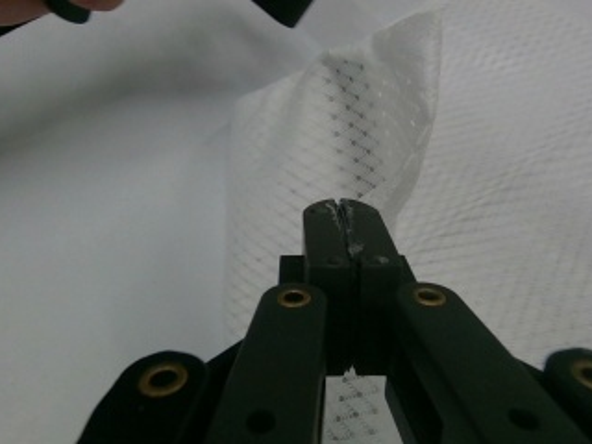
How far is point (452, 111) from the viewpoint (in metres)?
0.226

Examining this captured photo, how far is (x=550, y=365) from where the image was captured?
0.187ft

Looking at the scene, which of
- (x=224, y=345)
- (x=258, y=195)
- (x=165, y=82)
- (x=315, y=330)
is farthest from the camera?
(x=165, y=82)

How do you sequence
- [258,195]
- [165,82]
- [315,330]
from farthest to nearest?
[165,82] > [258,195] > [315,330]

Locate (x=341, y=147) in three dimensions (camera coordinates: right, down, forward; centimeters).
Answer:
(2.2, -3.5, 18.9)

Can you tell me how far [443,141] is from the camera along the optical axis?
21.7 centimetres

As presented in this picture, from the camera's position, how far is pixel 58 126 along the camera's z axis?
1.018ft

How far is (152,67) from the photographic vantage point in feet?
1.044

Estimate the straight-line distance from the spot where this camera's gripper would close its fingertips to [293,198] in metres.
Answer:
0.095

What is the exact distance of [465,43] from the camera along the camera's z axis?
25.0 cm

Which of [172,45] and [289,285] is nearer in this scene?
[289,285]

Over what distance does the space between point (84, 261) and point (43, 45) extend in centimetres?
25.8

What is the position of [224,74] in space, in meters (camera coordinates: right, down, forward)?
(-0.051, -0.106, 0.291)

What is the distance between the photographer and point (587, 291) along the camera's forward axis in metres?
0.163

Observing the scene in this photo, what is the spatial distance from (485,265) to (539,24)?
0.557 ft

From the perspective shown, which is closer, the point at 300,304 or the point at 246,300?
the point at 300,304

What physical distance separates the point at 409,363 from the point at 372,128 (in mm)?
135

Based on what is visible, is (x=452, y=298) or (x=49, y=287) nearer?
(x=452, y=298)

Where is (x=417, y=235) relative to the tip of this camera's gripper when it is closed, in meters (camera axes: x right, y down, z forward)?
(0.045, 0.000, 0.082)

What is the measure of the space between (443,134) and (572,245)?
86 mm

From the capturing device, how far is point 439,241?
190 mm

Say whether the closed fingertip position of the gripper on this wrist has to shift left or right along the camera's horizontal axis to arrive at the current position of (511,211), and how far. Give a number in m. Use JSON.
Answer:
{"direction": "right", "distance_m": 0.090}

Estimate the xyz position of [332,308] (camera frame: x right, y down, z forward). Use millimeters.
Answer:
(7, 17, 80)

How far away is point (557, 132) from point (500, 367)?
195 millimetres

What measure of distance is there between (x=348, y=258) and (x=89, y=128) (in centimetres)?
28.1

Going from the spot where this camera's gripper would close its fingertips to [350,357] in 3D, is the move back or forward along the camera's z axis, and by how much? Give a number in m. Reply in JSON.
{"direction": "back", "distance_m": 0.029}

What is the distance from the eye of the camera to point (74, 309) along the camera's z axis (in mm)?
224
